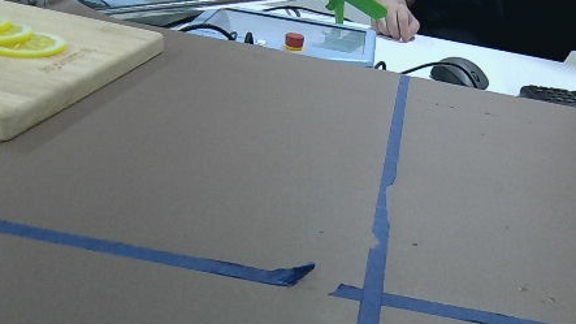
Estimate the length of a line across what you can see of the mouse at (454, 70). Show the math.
True size ≈ 8.9 cm
Edge pixels: (433, 66), (485, 76)
Size in pixels = √((485 - 433)² + (76 - 66)²) = 53 px
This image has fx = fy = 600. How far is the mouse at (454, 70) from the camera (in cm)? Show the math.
Depth = focal length × true size / size in pixels = 600 × 8.9 / 53 = 100.8 cm
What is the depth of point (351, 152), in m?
0.45
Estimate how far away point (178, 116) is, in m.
0.45
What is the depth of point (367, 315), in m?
0.29
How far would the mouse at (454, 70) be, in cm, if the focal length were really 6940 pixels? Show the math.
Depth = focal length × true size / size in pixels = 6940 × 8.9 / 53 = 1165.4 cm
